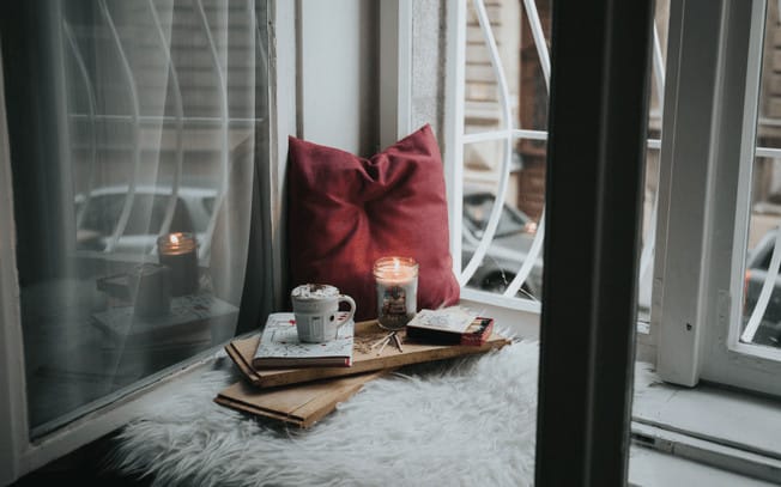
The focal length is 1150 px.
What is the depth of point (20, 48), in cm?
162.0
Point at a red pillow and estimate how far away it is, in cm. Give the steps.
Pixel: (369, 218)
Edge pixels: (290, 182), (450, 259)
Apparent span = √((450 - 290)² + (259 - 182)²) = 178 px
Actual span ≈ 32.8 cm
Depth = focal length × actual span / apparent span = 1150 × 32.8 / 178 = 211.9 cm
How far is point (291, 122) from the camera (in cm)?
214.1
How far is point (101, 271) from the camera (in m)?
1.774
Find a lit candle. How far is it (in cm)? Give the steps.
Pixel: (395, 291)
Edge pixels: (395, 329), (397, 257)
Apparent span = √((397 - 395)² + (329 - 257)²) = 72 px
Actual span ≈ 12.6 cm
Depth = focal length × actual span / apparent span = 1150 × 12.6 / 72 = 201.2 cm
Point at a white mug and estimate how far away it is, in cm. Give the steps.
Pixel: (319, 311)
Edge pixels: (308, 284), (331, 339)
Apparent span = √((331 - 308)² + (339 - 284)²) = 60 px
Actual span ≈ 9.7 cm
Depth = focal length × actual span / apparent span = 1150 × 9.7 / 60 = 185.9 cm
